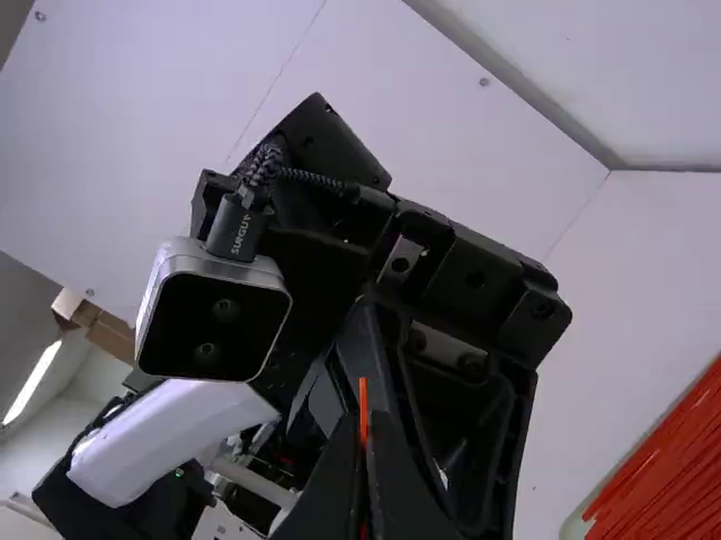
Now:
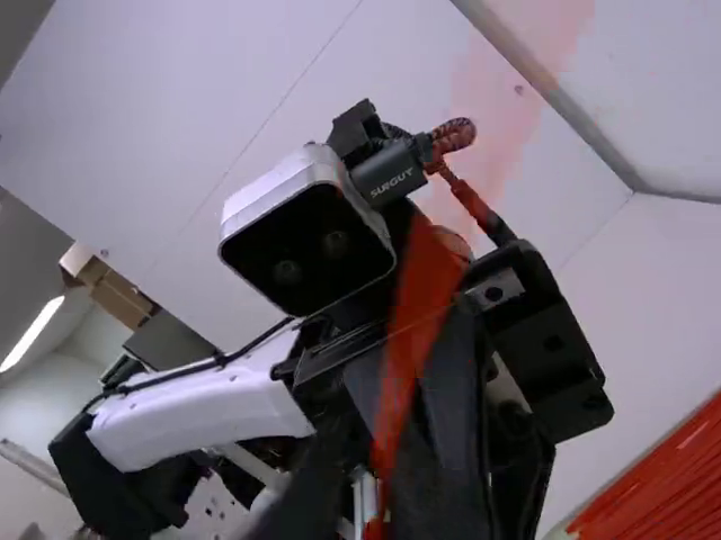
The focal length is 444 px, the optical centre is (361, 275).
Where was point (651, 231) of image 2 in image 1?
[632, 206]
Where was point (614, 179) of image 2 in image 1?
[589, 159]
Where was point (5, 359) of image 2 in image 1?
[8, 410]
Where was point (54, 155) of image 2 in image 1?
[29, 202]
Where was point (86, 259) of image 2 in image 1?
[77, 302]
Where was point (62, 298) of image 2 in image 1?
[59, 343]
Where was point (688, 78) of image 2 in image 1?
[645, 52]
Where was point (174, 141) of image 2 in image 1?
[147, 173]
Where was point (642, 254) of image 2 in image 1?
[626, 230]
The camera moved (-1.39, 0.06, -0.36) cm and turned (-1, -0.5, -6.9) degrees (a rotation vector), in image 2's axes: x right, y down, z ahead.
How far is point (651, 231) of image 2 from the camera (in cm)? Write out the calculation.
In image 1: (632, 206)
Lens distortion: small
Without the rotation = (632, 206) rotated by (1, 0.5, 6.9) degrees = (645, 231)
Shift in x = 645 - 651 = -6 px, too small to triangulate
Depth by eye ~ 72.8 cm
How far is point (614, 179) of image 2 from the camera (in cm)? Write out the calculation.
In image 1: (589, 159)
Lens distortion: small
Without the rotation = (589, 159) rotated by (1, 0.5, 6.9) degrees = (608, 179)
Shift in x = 608 - 614 = -6 px, too small to triangulate
Depth by eye ~ 82.7 cm
